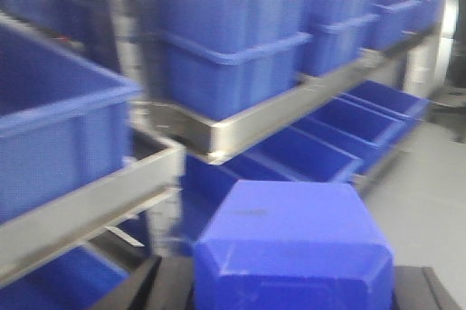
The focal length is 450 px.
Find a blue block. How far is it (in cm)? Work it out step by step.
Pixel: (294, 257)
Edge pixels: (195, 295), (390, 302)
Apparent span = √((390 - 195)² + (302 - 295)²) = 195 px
Actual span ≈ 4.2 cm
Distance = focal length · actual span / apparent span = 450 · 4.2 / 195 = 9.7 cm
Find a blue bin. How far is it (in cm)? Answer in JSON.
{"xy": [51, 90], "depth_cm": 80.8}
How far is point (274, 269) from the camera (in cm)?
9.2
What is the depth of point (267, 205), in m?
0.12
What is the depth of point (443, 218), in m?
2.32
